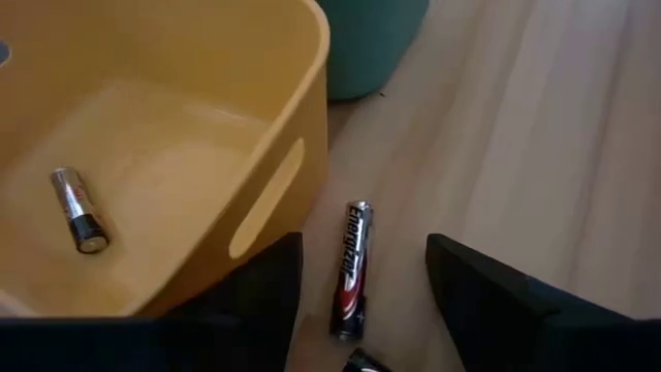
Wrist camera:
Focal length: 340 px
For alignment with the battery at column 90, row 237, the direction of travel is left.
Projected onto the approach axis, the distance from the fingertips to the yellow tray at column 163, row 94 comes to 7 cm.
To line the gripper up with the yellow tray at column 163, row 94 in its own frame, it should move 9 cm left and 4 cm up.
